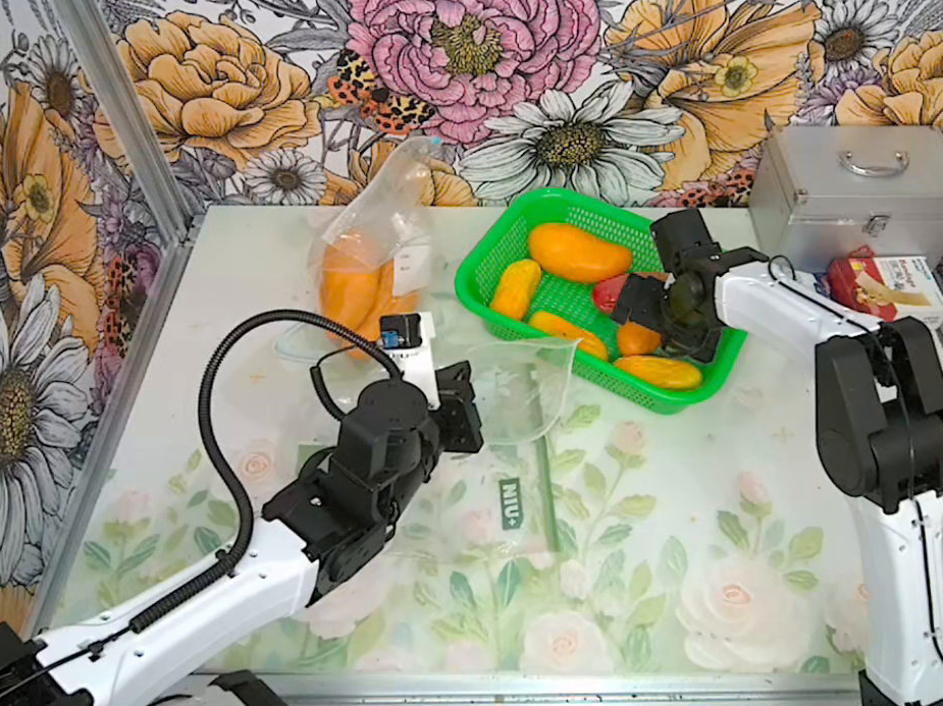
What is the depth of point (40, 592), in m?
0.918
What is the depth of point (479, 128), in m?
1.147
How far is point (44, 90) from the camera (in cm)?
93.2
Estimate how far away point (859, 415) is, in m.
0.596
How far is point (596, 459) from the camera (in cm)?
97.4
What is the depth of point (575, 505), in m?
0.933
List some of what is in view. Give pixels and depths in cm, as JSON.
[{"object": "silver metal case", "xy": [900, 191], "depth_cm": 107.7}]
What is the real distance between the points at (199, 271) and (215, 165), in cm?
16.6
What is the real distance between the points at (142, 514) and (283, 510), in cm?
43.5
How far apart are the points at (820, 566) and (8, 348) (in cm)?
94.9
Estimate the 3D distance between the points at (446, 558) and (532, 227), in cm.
48.8
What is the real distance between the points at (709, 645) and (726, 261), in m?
0.414
